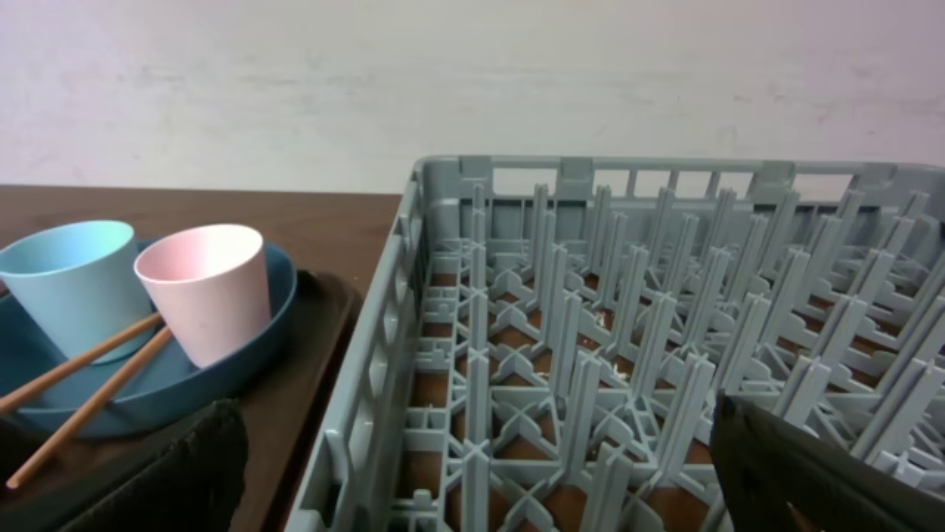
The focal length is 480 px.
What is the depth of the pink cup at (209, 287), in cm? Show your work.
Actual size ≈ 6.9 cm
Edge pixels: (163, 316), (263, 256)
Size in the image = √((263 − 163)² + (316 − 256)²) = 117 px
Distance from the camera = focal length × actual size / size in the image = 480 × 6.9 / 117 = 28.3 cm
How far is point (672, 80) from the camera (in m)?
0.527
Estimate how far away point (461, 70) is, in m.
0.534
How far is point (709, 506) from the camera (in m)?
0.250
